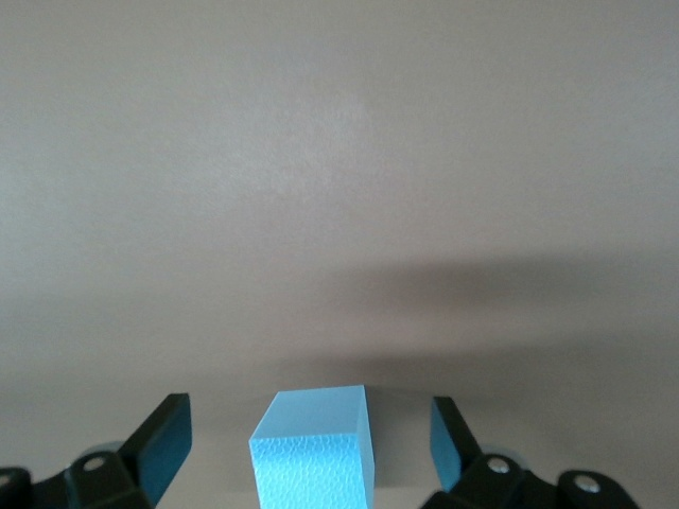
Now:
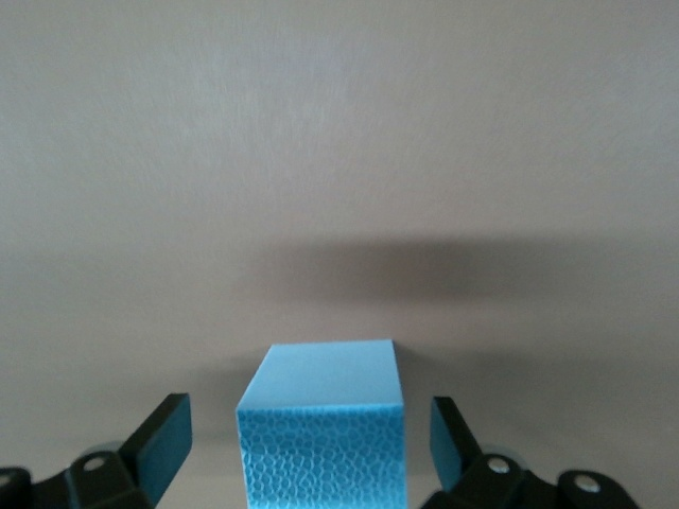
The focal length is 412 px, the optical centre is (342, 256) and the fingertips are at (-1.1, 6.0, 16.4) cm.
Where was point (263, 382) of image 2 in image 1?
[268, 421]
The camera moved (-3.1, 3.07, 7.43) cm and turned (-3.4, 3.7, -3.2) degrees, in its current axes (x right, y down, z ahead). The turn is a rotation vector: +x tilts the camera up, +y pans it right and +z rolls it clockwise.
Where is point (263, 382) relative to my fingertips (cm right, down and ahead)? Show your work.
Same point in image 1: (268, 421)
Lens distortion: small
With the camera's turn undone = (268, 421) rotated by (3.4, -3.7, 3.2) degrees = (234, 390)
Disparity in x = 234 - 263 = -29 px
Pixels from centre = 234 - 342 = -108 px
Depth = (focal length · move right - pixels from centre · move ahead) / disparity = (412 · (-3.1) - (-108) · 7.43) / (-29) = (-1277.2 - (-802.44)) / (-29) = -474.76 / (-29) = 16.4 cm
Right of the camera = (x - centre x) · depth / focal length = (263 - 342) · 16.4 / 412 = -3.1 cm
Down from the camera = (y - centre y) · depth / focal length = (382 - 256) · 16.4 / 412 = 5.0 cm
Offset = (right, down, depth) - fingertips = (-3.1, 5.0, 16.4) - (-1.1, 6.0, 16.4) = (-2.0, -1.0, 0.0) cm
Between the fingers? maybe
